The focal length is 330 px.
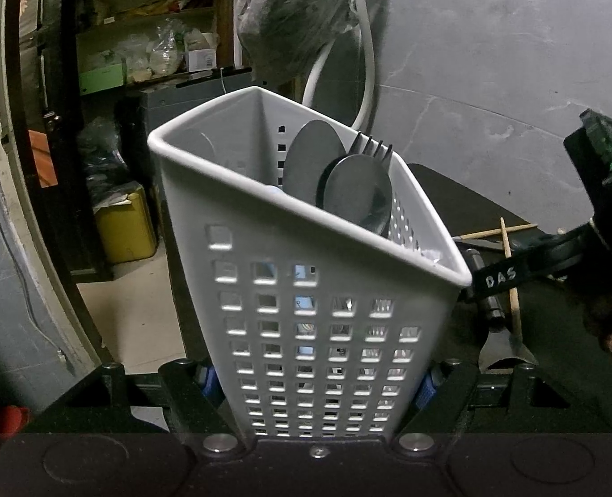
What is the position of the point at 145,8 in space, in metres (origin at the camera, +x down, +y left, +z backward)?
(-1.317, 0.882, -1.318)

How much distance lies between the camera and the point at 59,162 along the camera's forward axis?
1.151 meters

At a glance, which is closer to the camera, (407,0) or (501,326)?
(501,326)

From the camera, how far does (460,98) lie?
0.494 metres

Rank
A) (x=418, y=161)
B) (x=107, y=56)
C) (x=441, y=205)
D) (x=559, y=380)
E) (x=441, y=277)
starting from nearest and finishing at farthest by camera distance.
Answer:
(x=441, y=277) → (x=559, y=380) → (x=441, y=205) → (x=418, y=161) → (x=107, y=56)

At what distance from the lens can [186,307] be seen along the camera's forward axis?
273 mm

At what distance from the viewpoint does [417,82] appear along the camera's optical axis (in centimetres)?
57.6

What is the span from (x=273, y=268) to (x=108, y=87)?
188.1 cm

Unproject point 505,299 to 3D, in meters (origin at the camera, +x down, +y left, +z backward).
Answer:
(0.048, -0.192, -0.280)

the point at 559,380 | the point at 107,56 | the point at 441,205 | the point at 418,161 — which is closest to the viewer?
the point at 559,380

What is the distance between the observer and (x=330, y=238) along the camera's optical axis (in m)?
0.072

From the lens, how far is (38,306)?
2.167ft

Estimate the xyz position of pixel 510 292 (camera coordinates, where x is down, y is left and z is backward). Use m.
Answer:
(0.040, -0.195, -0.274)

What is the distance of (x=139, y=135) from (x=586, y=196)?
1.716 meters

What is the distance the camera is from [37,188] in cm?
64.6

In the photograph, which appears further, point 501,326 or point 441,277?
point 501,326

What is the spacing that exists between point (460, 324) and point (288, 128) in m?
0.210

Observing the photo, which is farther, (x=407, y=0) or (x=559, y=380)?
(x=407, y=0)

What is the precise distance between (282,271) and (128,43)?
2.024 metres

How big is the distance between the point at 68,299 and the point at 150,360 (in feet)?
1.431

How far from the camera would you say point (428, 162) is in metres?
0.612

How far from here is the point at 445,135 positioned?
0.552 m

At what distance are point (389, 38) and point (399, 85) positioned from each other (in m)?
0.117
